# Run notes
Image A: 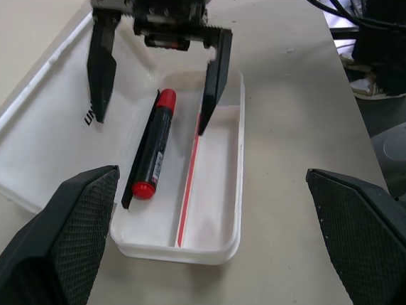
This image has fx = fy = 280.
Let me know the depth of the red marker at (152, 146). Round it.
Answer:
23 cm
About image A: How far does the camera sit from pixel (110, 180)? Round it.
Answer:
9 cm
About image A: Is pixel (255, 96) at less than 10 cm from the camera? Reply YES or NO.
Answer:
NO
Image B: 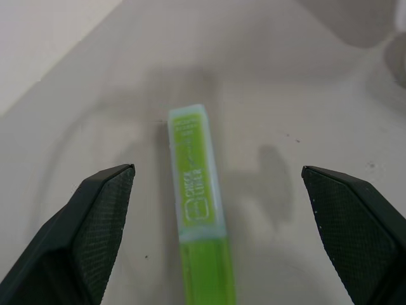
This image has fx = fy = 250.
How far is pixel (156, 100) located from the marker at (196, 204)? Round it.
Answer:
8 cm
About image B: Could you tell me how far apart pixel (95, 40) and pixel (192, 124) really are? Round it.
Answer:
12 cm
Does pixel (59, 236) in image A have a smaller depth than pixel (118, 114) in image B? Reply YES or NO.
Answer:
YES
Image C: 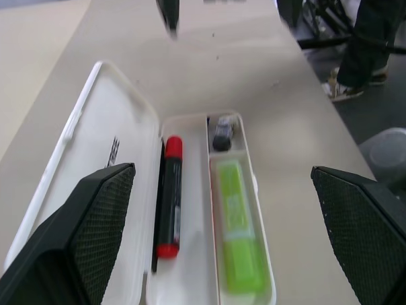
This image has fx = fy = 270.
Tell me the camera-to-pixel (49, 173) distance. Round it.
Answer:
14 cm
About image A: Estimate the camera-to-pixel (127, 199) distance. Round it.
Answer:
21 cm
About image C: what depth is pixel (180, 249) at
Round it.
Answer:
20 cm
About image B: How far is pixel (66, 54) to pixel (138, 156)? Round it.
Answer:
11 cm
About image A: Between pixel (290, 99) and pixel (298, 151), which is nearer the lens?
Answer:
pixel (298, 151)
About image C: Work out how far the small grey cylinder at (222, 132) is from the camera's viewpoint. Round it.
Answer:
27 cm
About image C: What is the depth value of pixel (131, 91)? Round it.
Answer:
26 cm
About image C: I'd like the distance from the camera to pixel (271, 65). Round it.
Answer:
35 cm
